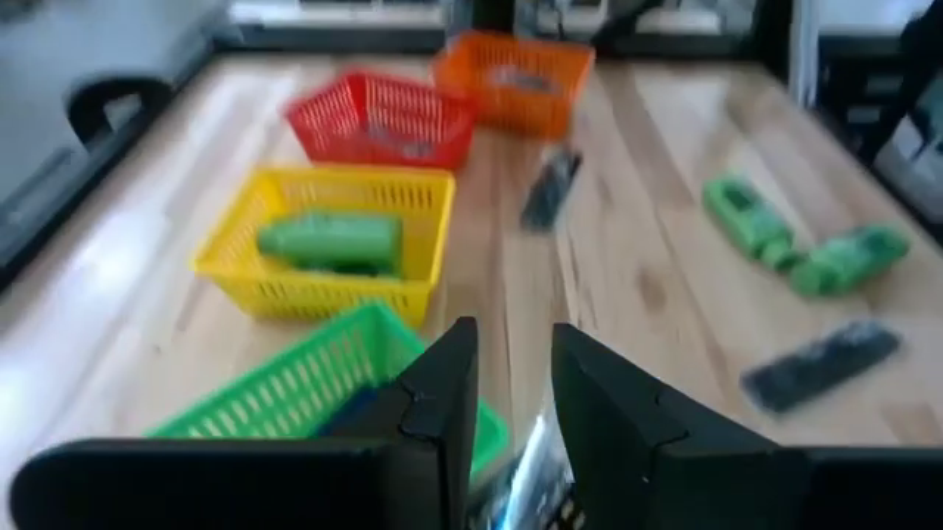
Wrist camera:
Query: If the gripper swept sideways toward the green mini bottle near (859, 255), which of its sides, left or right, would the gripper reach first, as seen from the camera?
a) left
b) right
Result: a
Query: Would the NumPy slice img[:, img.shape[1] // 2:] include the green mini bottle near (859, 255)?
a) no
b) yes
Result: b
